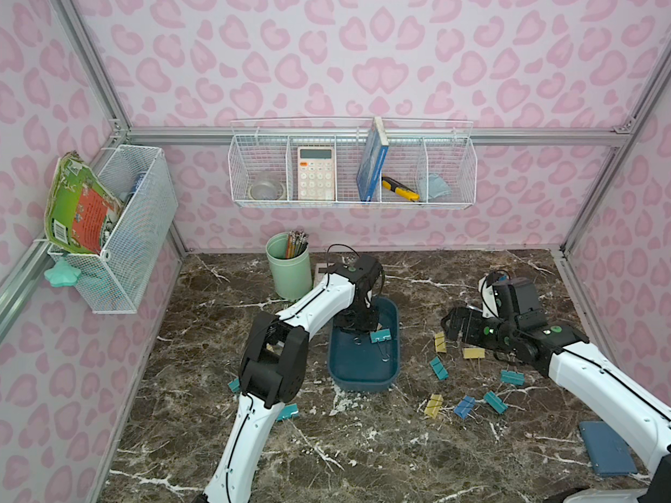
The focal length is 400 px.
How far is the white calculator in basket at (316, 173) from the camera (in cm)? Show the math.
Edges: (316, 145), (316, 201)
Physical size ≈ 13.3 cm
Size in the image = 201 - 145 = 56 px
Depth = focal length * physical size / size in the image = 400 * 13.3 / 56 = 95.0 cm
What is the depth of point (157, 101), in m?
0.920
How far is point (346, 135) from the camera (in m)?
0.941
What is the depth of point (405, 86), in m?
0.905
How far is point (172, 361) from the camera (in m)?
1.002
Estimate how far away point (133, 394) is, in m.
0.990
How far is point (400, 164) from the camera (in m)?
1.009
